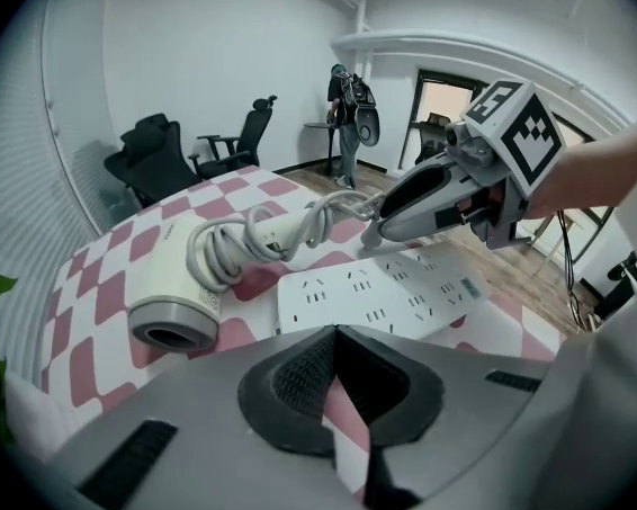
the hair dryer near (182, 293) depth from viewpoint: 4 inches
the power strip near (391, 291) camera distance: 6 inches
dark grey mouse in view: 0
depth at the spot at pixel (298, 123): 80 inches
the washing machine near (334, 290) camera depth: Not in the image
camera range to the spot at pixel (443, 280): 6 inches
